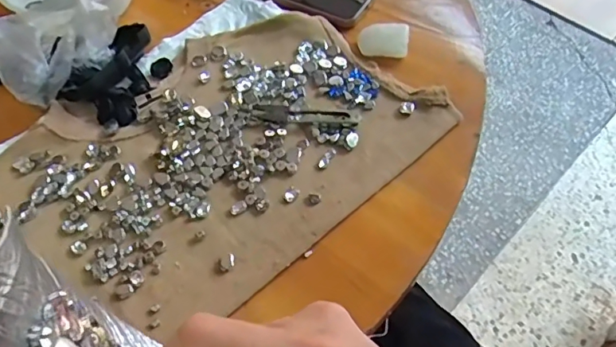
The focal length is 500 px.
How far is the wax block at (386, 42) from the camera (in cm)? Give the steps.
Edge pixels: (356, 40), (408, 40)
True size: about 5.6 cm
Size in the image = 408 - 356 = 52 px
Depth = focal length * true size / size in the image = 500 * 5.6 / 52 = 53.8 cm
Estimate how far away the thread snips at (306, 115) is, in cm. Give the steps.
Edge pixels: (241, 111), (359, 120)
True size: about 11.4 cm
Size in the image = sqrt((359 - 241)^2 + (120 - 111)^2) = 118 px
Depth = focal length * true size / size in the image = 500 * 11.4 / 118 = 48.3 cm
